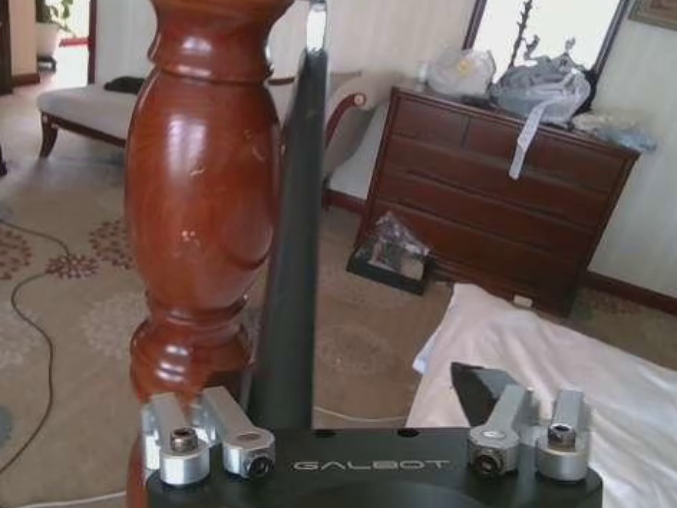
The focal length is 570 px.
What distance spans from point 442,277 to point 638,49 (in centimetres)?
149.3

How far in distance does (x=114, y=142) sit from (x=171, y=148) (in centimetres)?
313.4

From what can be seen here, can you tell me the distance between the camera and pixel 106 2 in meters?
3.617

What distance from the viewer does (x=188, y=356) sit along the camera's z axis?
0.324 metres

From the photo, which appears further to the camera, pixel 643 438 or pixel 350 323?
pixel 350 323

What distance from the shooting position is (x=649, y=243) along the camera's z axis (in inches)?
123.59

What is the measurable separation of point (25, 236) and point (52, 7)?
130.63 inches

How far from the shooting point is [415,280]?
2.778 meters

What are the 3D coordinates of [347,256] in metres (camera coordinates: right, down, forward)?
(0.048, 0.011, 3.004)

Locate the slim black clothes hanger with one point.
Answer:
(290, 286)

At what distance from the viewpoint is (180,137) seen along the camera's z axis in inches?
10.16

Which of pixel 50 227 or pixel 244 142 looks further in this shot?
pixel 50 227

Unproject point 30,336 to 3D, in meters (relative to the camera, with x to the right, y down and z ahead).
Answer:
(-1.062, 0.285, 1.917)

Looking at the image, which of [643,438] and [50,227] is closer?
[643,438]

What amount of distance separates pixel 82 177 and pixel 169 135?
10.576 ft

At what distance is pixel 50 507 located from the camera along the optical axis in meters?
1.384

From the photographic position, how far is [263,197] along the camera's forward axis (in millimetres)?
284

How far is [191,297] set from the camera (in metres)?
0.302
